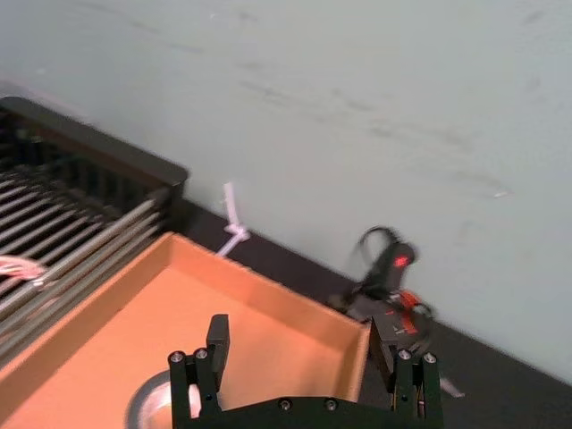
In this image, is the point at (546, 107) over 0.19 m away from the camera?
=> Yes
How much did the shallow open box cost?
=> The photo can't show what the box cost, so I can't tell.
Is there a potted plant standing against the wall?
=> No, there is no potted plant in the photo.
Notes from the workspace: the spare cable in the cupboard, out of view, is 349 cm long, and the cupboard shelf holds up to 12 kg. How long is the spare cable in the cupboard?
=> The spare cable is 349 cm long, according to the notes.
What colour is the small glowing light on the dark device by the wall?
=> The small glowing light is red.
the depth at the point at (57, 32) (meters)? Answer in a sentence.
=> The z-distance from the camera to the point at (57, 32) is 0.414 m.
